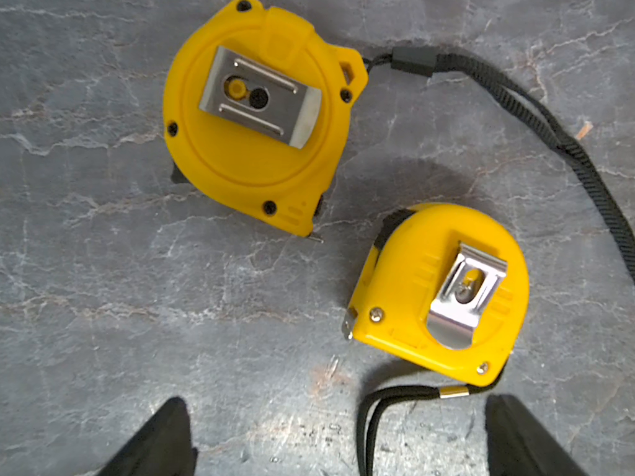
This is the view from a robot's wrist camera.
**What would you say the width of the small tape measure at <263, 90> is?**
2.3 inches

**From where the camera stands, is the small tape measure at <263, 90> or the strap at <408, 59> closer?**
The small tape measure

